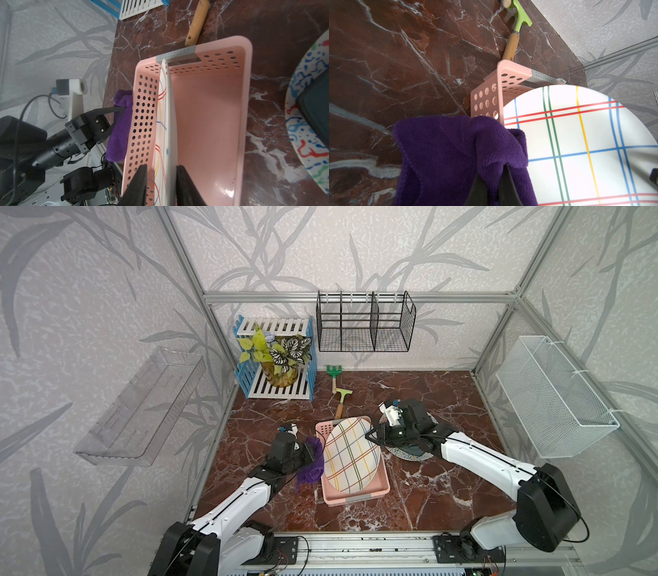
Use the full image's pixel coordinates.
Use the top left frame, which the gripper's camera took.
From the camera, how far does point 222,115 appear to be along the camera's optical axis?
20.3 cm

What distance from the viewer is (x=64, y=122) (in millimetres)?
564

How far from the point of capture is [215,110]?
0.213m

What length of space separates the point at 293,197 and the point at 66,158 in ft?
1.221

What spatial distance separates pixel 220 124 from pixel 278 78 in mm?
101

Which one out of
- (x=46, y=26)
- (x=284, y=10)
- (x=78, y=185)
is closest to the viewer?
(x=284, y=10)

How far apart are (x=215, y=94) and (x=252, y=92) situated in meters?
0.053

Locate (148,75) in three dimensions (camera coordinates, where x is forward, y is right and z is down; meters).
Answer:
(0.275, -0.028, -0.064)

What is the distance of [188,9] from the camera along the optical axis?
0.901 ft

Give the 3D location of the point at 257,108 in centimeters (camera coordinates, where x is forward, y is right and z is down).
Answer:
(17.5, 14.6, 0.6)

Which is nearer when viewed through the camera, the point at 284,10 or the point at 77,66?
the point at 284,10

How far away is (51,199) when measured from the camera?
0.312 meters

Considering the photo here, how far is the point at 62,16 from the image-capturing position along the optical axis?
0.475 m

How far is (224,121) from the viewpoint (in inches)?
7.89

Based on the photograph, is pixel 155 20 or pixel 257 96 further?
pixel 155 20

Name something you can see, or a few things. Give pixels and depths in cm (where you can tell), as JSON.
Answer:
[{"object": "pink perforated basket", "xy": [213, 107], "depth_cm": 21.5}, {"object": "speckled plate", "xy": [302, 124]}, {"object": "purple cloth", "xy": [121, 128], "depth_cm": 24.4}]

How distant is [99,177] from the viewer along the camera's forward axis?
409 mm

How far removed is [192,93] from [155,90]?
0.309ft
